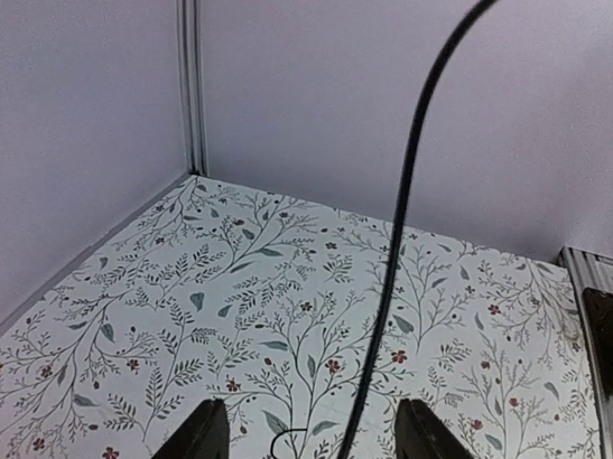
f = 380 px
The range from the camera to the surface at x=610, y=12 is 14.5 inches.
The distance between the lens and the surface at x=91, y=227 is 21.2 inches.
The surface at x=84, y=272 and the surface at x=548, y=69 sit about 28.9 inches from each other.
The depth of the surface at x=84, y=272 is 18.7 inches.
The scene depth at the surface at x=216, y=415 is 3.6 inches.
